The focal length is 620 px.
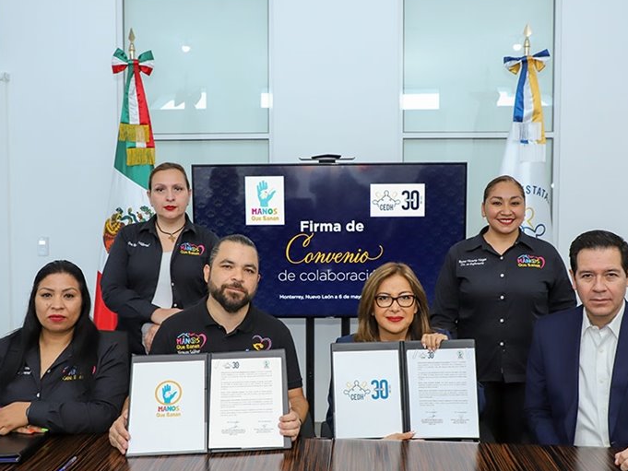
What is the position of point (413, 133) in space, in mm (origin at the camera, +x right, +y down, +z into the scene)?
(718, -738, 4491)

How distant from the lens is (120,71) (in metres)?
4.18

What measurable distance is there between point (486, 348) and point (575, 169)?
2.08 m

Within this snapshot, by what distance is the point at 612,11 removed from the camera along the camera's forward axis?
429 cm

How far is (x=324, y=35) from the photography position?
4.38 metres

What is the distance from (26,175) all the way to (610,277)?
4040 mm

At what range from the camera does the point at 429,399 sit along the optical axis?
1.89 meters

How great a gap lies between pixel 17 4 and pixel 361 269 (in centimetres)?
316

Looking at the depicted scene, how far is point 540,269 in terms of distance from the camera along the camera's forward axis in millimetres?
2841

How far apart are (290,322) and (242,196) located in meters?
1.13

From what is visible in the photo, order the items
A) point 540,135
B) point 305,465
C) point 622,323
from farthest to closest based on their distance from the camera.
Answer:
point 540,135 > point 622,323 > point 305,465

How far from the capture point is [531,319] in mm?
2814

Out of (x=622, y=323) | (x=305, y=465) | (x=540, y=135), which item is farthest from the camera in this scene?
(x=540, y=135)

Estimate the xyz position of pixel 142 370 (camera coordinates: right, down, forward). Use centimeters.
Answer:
(-49, 39, 177)

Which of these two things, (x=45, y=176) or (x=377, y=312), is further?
(x=45, y=176)

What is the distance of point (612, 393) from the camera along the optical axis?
6.43 ft

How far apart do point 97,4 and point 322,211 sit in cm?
231

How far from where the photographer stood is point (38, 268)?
4.57 m

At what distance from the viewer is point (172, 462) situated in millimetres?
1651

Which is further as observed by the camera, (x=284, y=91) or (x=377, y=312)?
(x=284, y=91)

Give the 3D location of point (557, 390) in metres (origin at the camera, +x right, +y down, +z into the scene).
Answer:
(0.81, 0.52, 2.07)

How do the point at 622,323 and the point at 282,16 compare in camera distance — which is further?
the point at 282,16

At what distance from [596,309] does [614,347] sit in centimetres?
16
